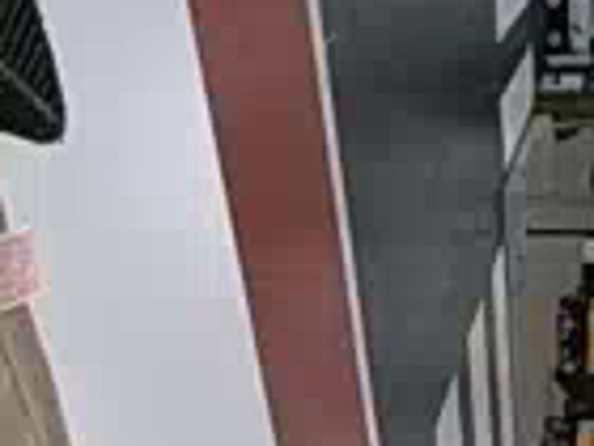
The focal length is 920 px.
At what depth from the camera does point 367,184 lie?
11.864ft

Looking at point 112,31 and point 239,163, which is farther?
point 239,163

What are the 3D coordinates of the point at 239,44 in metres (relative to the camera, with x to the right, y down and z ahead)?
(-0.144, -0.471, 2.568)

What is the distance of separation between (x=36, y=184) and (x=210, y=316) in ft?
0.51

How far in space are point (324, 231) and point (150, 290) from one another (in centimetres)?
272.0

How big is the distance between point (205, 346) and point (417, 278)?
3.92 m

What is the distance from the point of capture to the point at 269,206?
2720 mm

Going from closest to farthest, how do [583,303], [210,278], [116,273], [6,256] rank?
[6,256]
[116,273]
[210,278]
[583,303]

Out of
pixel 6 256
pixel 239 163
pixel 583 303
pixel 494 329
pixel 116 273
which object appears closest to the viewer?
pixel 6 256

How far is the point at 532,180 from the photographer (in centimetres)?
768.1

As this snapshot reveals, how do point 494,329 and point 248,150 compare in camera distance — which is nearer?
point 248,150

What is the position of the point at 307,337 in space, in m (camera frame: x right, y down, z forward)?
(0.039, 0.376, 2.997)

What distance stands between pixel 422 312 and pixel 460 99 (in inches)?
58.91

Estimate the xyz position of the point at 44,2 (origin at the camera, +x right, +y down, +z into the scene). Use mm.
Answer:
(-95, -83, 377)

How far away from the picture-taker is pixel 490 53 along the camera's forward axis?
20.494ft

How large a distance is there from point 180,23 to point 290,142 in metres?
2.40

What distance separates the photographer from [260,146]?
2.67 metres

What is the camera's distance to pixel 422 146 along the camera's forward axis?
4449 millimetres

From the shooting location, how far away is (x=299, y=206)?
2938 mm

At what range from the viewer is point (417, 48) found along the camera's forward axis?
4.41m

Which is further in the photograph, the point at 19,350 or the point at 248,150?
the point at 248,150

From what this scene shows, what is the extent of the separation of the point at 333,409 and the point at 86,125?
2913mm

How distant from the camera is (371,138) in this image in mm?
3663
